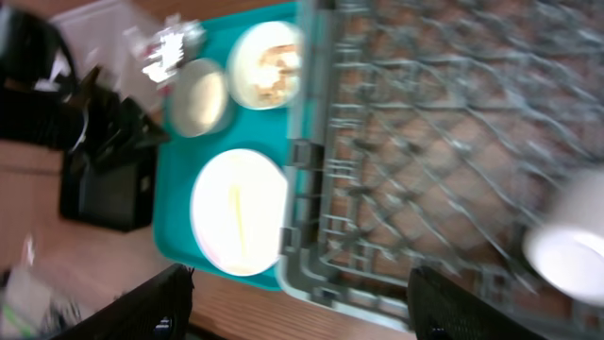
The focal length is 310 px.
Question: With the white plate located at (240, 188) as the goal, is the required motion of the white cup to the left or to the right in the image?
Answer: left

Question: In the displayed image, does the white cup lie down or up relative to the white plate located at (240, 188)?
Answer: down

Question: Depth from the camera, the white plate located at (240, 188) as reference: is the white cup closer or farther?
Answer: closer

